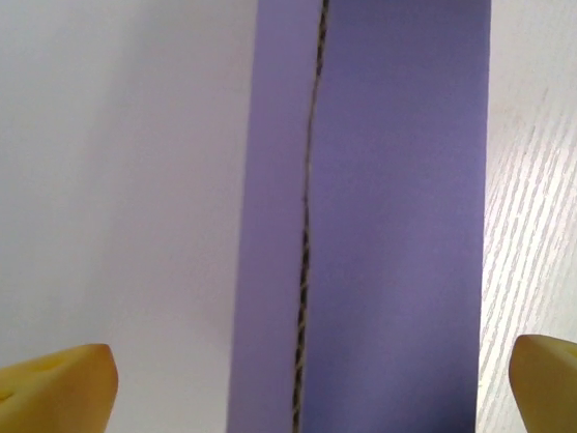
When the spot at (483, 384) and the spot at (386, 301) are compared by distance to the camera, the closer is the spot at (386, 301).
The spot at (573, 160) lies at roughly 18.7 centimetres from the camera.
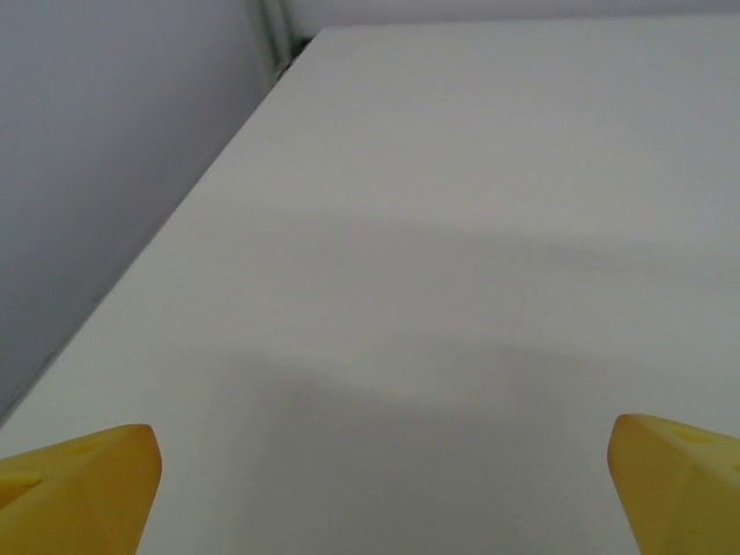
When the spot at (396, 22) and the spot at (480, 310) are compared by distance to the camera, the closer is the spot at (480, 310).
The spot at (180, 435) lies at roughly 18.2 centimetres from the camera.
